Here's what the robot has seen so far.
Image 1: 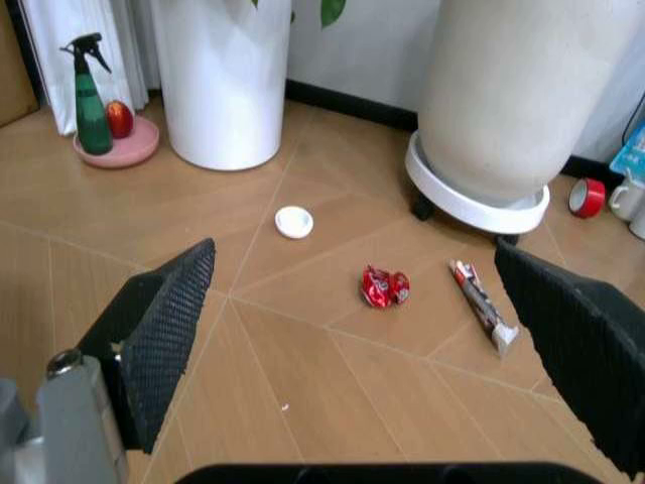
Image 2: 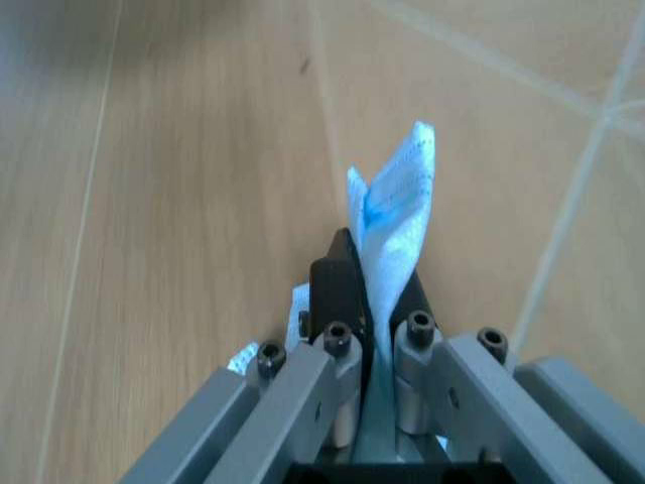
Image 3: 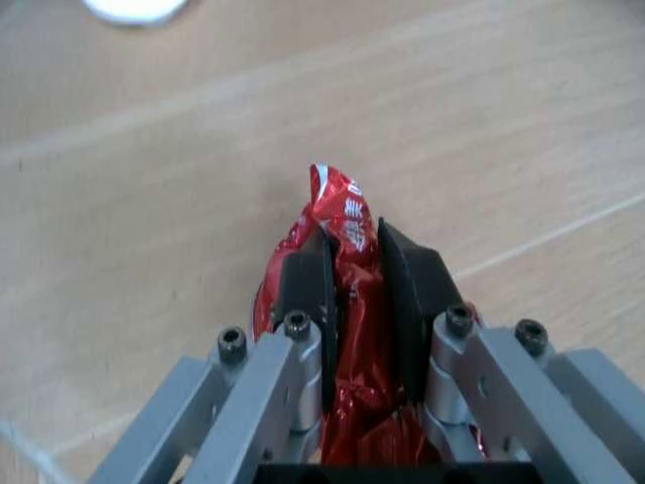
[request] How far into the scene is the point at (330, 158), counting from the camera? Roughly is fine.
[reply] 19 cm
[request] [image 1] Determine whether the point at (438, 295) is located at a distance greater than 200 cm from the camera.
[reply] no
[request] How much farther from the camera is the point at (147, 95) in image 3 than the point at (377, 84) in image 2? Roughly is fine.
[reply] 3 cm
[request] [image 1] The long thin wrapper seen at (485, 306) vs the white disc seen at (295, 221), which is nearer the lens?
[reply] the long thin wrapper
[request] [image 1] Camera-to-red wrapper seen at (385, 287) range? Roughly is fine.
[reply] 66 cm
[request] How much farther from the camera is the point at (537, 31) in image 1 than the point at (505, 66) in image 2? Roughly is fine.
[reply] 42 cm
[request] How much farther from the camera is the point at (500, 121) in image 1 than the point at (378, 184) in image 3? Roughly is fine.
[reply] 50 cm
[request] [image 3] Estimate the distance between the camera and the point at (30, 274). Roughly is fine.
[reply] 17 cm
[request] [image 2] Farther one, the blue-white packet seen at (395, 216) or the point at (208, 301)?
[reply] the point at (208, 301)
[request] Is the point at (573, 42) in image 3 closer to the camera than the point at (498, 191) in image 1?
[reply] yes
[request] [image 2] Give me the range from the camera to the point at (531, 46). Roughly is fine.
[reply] 18 cm
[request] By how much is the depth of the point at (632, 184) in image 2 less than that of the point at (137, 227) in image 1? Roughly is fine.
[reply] 59 cm
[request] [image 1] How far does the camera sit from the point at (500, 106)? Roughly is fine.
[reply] 68 cm
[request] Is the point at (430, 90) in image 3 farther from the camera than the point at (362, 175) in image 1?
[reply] no
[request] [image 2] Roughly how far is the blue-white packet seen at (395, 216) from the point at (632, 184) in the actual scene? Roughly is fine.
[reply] 13 cm
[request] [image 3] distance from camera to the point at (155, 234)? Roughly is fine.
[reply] 18 cm
